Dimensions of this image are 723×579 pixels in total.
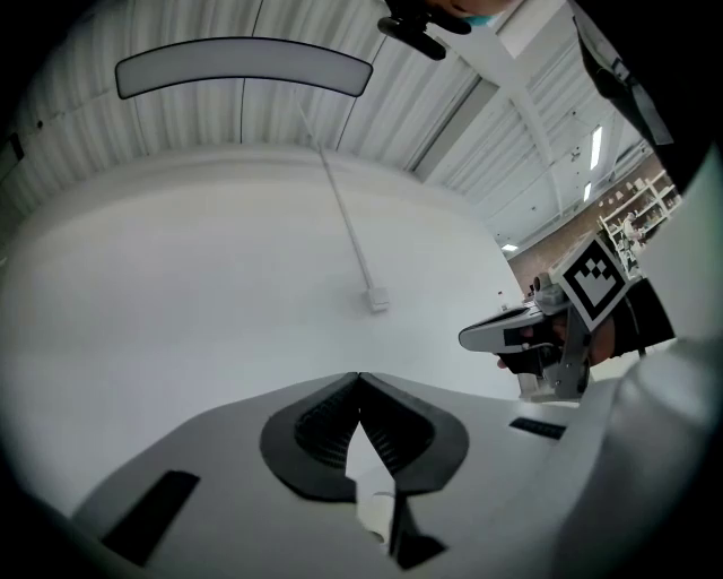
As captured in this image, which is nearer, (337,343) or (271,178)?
(337,343)

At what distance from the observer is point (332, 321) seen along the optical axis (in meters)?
0.556

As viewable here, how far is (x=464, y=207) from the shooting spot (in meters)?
1.609

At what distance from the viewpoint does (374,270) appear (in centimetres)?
71.5

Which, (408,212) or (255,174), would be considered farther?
(408,212)

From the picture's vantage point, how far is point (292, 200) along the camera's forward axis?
71.1 centimetres

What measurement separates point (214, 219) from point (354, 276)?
24.23 inches

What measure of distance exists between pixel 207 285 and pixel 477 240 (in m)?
1.836

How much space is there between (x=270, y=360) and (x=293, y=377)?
8.1cm

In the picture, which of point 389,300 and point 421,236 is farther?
point 421,236

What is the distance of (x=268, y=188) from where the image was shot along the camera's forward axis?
69.2 cm

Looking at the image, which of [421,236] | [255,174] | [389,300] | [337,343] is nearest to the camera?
[337,343]

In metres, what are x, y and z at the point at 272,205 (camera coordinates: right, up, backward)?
(-0.384, 0.370, -0.661)

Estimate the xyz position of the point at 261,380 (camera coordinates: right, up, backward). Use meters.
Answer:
(-0.273, -0.254, -0.402)

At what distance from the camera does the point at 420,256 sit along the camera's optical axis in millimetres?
880

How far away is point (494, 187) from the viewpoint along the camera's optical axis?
1779mm

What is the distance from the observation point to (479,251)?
1250 mm

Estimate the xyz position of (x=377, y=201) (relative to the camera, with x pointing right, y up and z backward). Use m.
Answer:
(0.107, 0.524, -0.954)

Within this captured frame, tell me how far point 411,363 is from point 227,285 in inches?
27.44

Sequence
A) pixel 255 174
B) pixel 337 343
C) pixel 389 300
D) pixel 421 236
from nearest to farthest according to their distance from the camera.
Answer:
1. pixel 337 343
2. pixel 389 300
3. pixel 255 174
4. pixel 421 236

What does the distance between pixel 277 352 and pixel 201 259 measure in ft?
1.369

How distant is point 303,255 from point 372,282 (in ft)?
0.947

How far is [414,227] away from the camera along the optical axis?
97.4 cm
